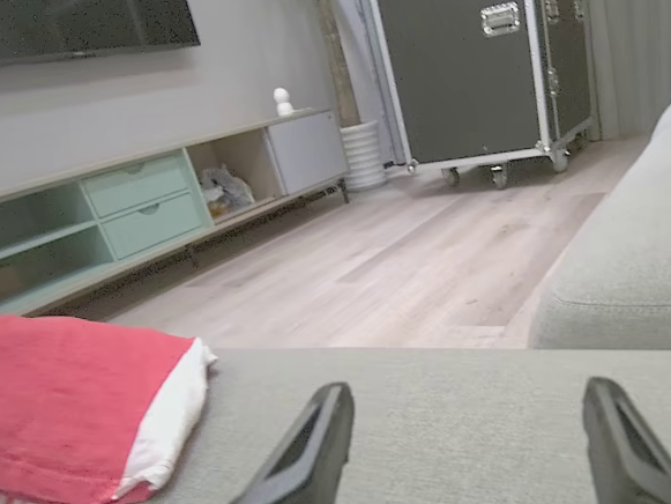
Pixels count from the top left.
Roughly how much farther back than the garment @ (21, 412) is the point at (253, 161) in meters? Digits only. 2.49
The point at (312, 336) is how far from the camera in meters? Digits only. 1.52
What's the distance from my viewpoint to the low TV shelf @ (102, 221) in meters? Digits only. 2.17
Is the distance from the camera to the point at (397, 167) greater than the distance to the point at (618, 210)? yes
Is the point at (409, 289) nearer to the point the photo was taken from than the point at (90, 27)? yes
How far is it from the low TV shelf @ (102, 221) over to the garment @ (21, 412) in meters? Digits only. 1.92
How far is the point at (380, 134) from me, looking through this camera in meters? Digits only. 3.58
